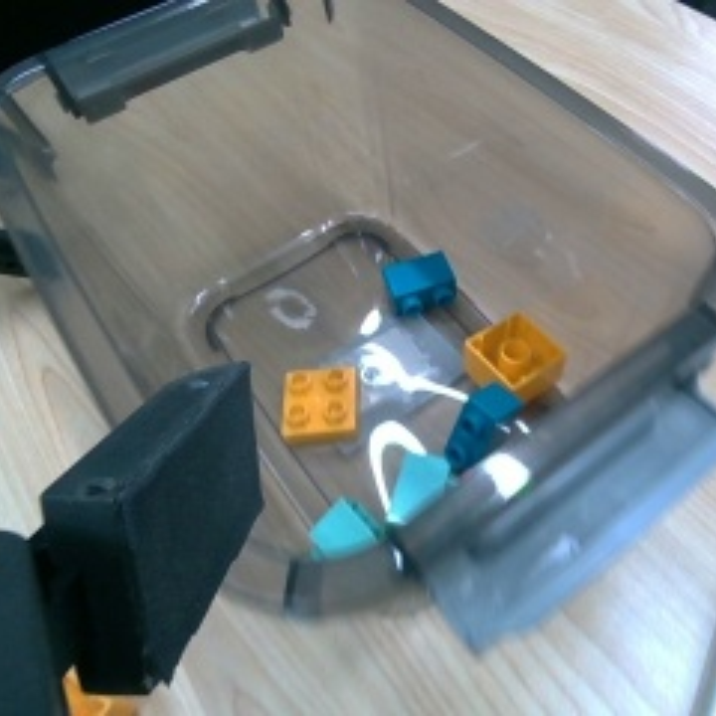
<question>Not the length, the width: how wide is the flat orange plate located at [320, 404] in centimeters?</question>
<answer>Looks like 3.3 cm.</answer>
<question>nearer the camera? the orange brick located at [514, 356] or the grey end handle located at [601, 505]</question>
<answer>Pretty sure it's the grey end handle.</answer>
